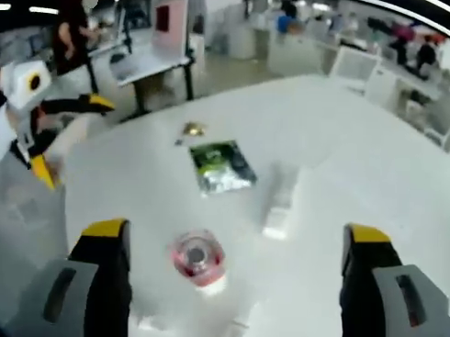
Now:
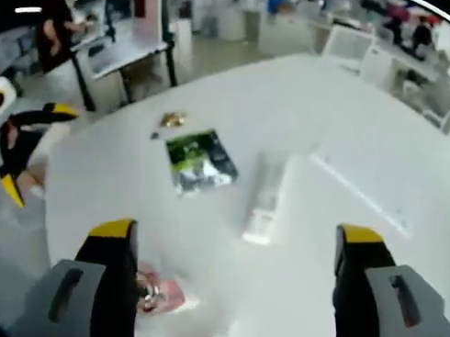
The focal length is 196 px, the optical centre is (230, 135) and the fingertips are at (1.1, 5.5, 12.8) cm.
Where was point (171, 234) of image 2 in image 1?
[195, 229]
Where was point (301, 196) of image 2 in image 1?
[311, 201]
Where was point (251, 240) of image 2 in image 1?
[269, 234]
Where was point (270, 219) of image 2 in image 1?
[286, 217]
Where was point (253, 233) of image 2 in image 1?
[272, 228]
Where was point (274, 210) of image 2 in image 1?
[289, 210]
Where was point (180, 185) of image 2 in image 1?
[205, 187]
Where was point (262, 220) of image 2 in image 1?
[279, 217]
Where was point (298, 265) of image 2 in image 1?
[310, 260]
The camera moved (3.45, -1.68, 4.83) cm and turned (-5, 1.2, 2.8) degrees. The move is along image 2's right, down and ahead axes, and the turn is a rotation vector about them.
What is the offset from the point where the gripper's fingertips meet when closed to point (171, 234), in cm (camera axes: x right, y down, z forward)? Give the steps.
Same point in image 1: (195, 229)
Lens distortion: too large to triangulate
Estimated depth ≈ 26.6 cm
Right of the camera ≈ -9.3 cm
Down from the camera ≈ 15.5 cm
Offset = (right, down, depth) - fingertips = (-9.3, 15.5, 26.6) - (1.1, 5.5, 12.8) = (-10.4, 10.0, 13.8) cm
Would closing now pinch that exact spot? no
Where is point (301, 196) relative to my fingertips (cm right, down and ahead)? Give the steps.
Same point in image 1: (311, 201)
Lens distortion: too large to triangulate
Estimated depth ≈ 31.8 cm
Right of the camera ≈ 12.5 cm
Down from the camera ≈ 10.7 cm
Offset = (right, down, depth) - fingertips = (12.5, 10.7, 31.8) - (1.1, 5.5, 12.8) = (11.4, 5.2, 19.0) cm
Would closing now pinch that exact spot? no
